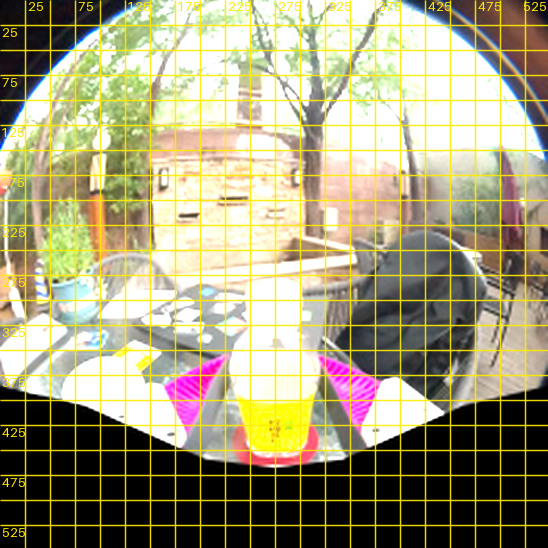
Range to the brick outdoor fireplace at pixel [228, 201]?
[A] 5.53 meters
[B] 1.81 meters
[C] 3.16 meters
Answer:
C
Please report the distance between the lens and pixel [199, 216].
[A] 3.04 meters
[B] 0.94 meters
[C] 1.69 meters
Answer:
A
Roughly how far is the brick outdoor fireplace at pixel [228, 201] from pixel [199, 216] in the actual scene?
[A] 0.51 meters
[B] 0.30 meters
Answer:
A
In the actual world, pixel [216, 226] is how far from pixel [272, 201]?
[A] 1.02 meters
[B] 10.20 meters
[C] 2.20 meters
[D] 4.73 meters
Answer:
A
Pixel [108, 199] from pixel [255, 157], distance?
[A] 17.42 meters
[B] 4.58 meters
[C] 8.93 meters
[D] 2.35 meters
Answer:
D
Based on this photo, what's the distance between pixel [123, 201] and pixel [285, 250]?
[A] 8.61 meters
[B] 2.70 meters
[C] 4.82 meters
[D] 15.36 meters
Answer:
B
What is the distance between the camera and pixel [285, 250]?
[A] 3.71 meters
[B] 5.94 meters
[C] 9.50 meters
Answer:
A
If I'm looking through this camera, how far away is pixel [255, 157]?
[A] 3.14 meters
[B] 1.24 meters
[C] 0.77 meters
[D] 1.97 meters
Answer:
A
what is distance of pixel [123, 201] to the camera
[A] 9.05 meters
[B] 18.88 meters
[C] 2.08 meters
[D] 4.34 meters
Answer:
C
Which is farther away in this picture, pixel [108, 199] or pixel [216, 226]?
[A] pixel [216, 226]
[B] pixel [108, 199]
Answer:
A
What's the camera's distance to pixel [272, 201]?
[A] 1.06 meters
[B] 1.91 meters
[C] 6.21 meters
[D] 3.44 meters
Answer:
D
